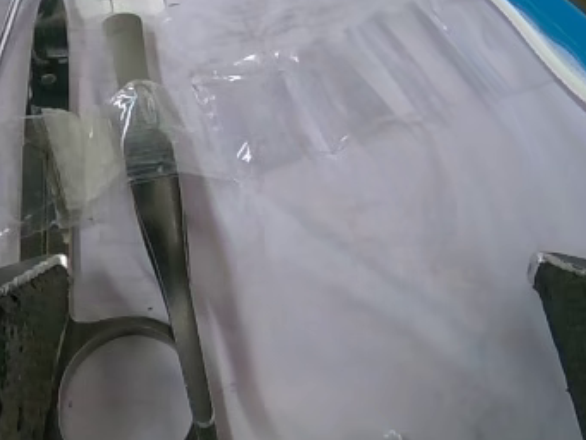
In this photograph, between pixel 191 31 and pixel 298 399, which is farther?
pixel 191 31

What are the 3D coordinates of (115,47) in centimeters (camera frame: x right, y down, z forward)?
(-3.7, -3.6, 13.9)

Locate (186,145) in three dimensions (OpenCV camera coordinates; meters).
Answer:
(-0.019, -0.014, 0.121)

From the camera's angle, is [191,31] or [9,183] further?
[191,31]

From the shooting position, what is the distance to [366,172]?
11.7 centimetres

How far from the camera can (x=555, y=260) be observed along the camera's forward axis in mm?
99

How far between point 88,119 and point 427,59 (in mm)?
65

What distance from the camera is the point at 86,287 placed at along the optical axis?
0.105m

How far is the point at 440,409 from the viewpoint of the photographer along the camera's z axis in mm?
93

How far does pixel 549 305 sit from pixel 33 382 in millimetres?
71

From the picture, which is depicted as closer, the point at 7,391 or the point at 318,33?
the point at 7,391

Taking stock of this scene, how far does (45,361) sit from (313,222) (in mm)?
48

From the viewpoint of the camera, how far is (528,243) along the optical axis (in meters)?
0.106

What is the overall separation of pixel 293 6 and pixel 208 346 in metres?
0.084

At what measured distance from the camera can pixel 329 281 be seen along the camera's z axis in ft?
0.346

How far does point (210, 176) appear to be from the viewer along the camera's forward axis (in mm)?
117

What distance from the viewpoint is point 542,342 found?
0.096 meters

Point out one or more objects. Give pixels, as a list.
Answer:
- scissor ring (126, 406)
